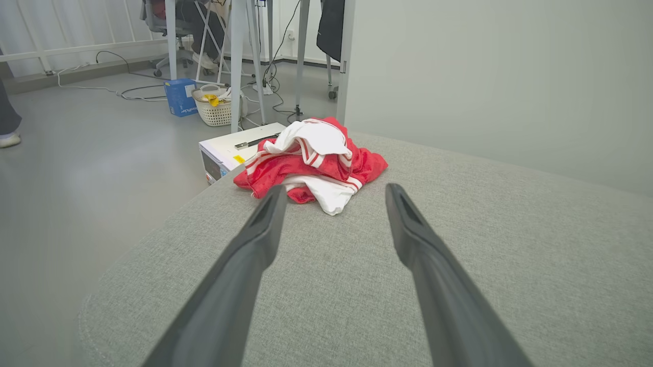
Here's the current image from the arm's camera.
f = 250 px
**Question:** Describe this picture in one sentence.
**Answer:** Two dark gripper fingers point toward a crumpled red and white garment on a grey surface, with an office-like room in the background.

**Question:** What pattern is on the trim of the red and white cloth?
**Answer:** Stripes

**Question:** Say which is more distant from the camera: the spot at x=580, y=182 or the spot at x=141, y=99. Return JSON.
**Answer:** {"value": "spot at x=141, y=99"}

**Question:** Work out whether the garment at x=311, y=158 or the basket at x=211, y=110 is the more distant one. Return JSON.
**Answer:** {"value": "basket"}

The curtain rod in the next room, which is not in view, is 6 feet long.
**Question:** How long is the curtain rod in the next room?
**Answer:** 6 feet

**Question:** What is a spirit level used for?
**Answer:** It is used to check whether a surface is perfectly horizontal or vertical.

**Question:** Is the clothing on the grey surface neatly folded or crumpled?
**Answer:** It is crumpled in a loose heap.

